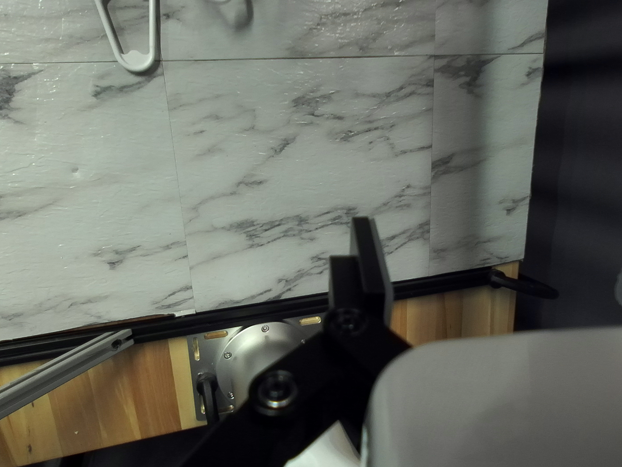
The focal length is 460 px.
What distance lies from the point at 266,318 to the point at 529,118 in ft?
1.43

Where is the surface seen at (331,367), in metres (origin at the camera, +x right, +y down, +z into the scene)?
(0.004, 0.029, 0.098)

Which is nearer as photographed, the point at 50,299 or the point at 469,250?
the point at 50,299

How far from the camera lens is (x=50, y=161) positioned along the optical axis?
18.14 inches

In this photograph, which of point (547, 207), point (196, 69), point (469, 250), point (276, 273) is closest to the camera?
point (196, 69)

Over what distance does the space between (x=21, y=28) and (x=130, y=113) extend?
0.12 m

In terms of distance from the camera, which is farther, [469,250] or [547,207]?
[547,207]

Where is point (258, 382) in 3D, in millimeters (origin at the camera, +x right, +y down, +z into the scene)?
(-11, 30, 93)

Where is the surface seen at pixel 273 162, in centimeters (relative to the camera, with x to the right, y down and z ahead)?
(-4.3, -8.2, 52.8)

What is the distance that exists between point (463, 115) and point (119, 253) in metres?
0.45

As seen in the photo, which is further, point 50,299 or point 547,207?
point 547,207

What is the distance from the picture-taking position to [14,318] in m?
0.49

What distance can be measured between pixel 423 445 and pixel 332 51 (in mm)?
510

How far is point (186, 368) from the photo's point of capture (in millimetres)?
563

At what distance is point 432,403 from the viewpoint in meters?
0.07

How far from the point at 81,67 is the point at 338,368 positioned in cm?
46.0

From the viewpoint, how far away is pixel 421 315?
64.2 centimetres

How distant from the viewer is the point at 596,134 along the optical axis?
663 mm

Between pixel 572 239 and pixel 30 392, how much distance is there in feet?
2.46

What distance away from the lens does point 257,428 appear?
8.8 centimetres

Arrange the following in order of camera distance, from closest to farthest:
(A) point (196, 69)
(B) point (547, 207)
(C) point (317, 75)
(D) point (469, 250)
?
(A) point (196, 69), (C) point (317, 75), (D) point (469, 250), (B) point (547, 207)

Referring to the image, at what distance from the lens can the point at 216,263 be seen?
53.9 centimetres

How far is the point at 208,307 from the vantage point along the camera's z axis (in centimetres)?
54.9
